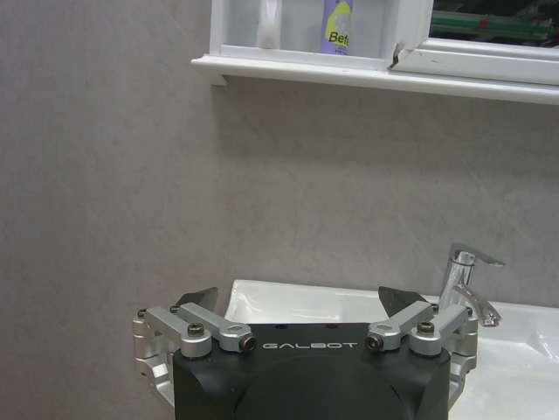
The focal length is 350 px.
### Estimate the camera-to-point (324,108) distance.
Maybe 62.3 cm.

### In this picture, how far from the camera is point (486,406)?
55.8 cm, roughly.

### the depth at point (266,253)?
The depth is 67.1 cm.

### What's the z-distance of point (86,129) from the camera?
64.1 cm, roughly.

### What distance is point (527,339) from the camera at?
Around 64.7 cm.

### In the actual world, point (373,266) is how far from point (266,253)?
Approximately 20.9 cm.

